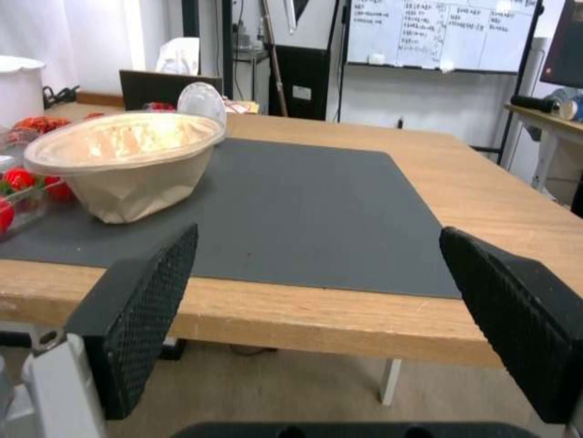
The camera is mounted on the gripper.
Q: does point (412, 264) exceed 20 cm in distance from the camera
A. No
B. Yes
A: B
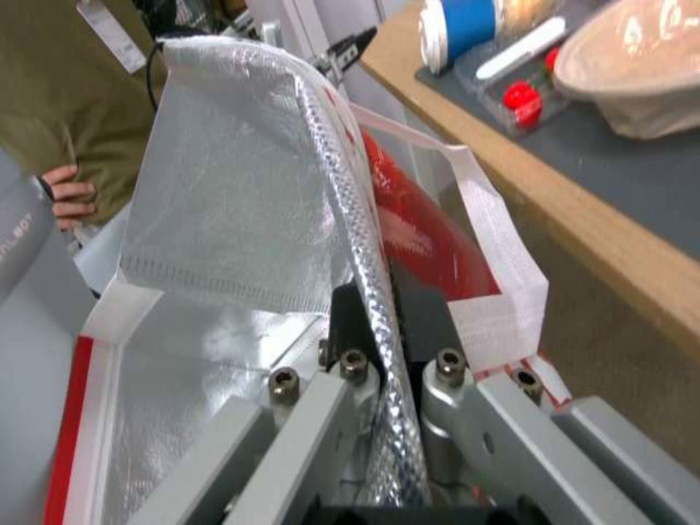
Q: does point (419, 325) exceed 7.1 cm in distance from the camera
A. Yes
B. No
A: A
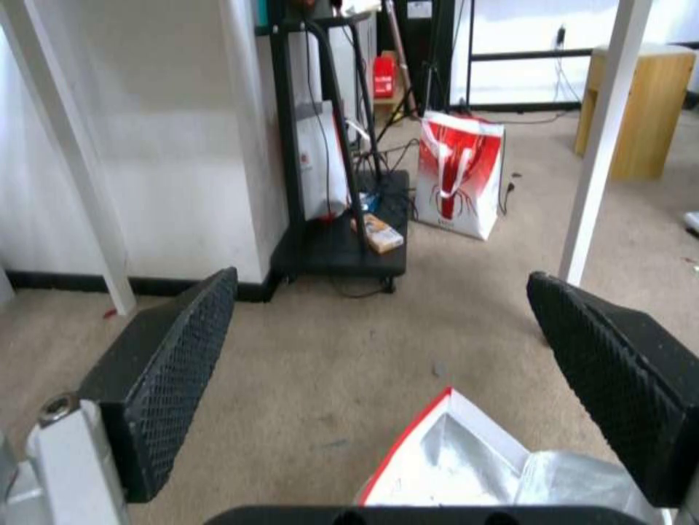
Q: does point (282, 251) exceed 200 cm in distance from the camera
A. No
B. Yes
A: A
